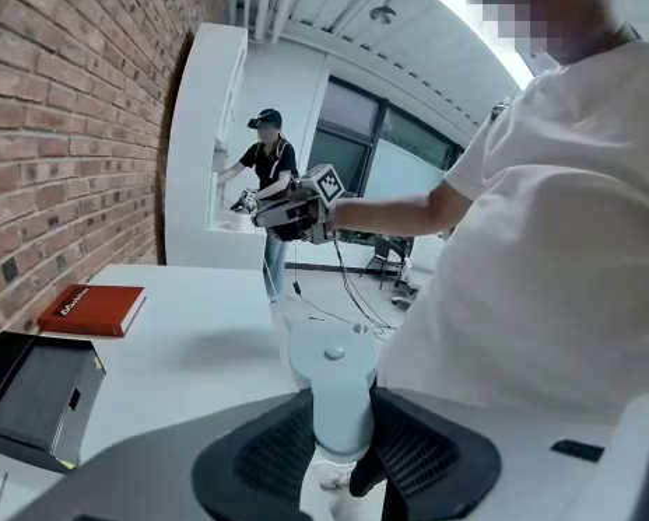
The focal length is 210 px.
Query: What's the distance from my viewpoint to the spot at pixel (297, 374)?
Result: 0.11 metres from the camera.
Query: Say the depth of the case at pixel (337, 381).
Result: I'd estimate 0.11 metres.
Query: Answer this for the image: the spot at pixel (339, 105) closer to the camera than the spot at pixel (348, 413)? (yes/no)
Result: No.
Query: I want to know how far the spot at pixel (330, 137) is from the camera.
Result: It's about 2.63 metres away.
